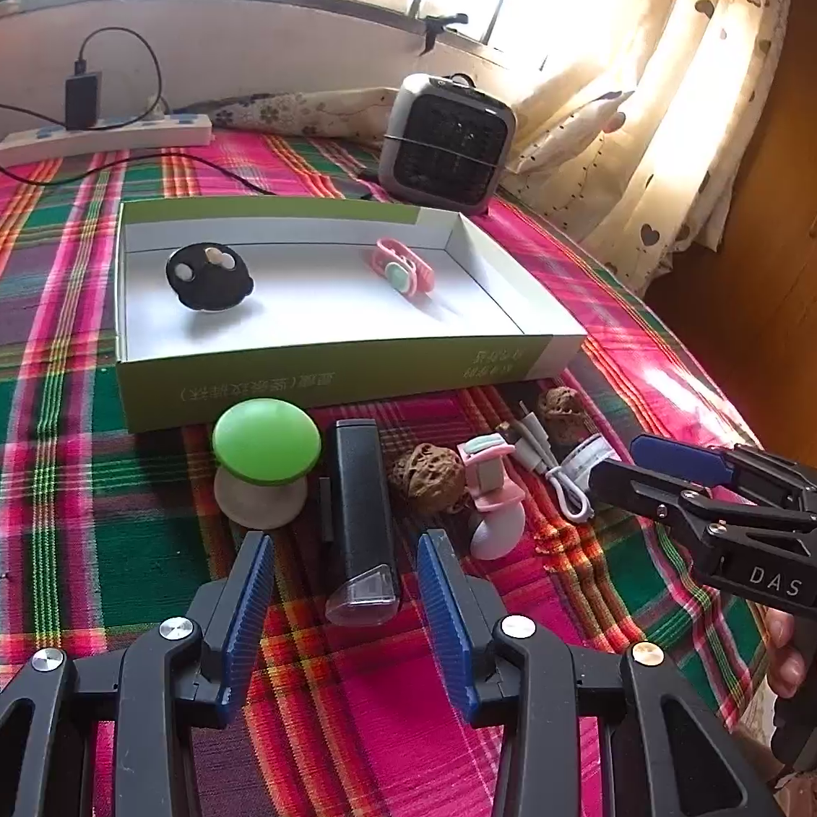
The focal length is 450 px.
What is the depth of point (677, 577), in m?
0.17
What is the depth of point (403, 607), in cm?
14.0
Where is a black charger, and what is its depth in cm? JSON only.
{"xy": [82, 101], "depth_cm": 31.8}
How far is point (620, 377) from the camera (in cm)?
28.0
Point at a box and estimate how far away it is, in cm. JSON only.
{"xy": [344, 370], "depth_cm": 17.3}
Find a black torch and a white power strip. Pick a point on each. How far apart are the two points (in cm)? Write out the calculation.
Black torch: at (360, 516), depth ≈ 13.0 cm
White power strip: at (102, 136), depth ≈ 34.7 cm
Difference across the image ≈ 42.8 cm
Depth difference = 34.7 - 13.0 = 21.7 cm
Straight-line distance = √(difference across the image² + depth difference²) = √(42.8² + 21.7²) = 48.0 cm
